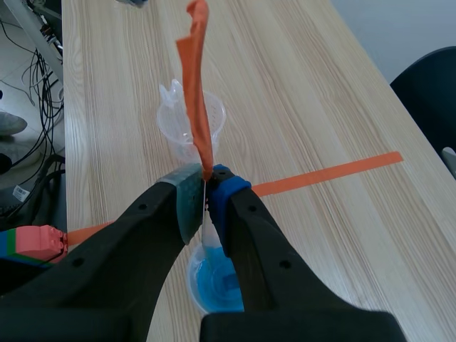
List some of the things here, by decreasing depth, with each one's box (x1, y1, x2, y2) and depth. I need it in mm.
- gray shoe: [0, 111, 27, 136]; 1269 mm
- black chair: [390, 47, 456, 155]; 523 mm
- orange tape strip: [68, 152, 403, 246]; 432 mm
- red toy block: [16, 225, 68, 263]; 337 mm

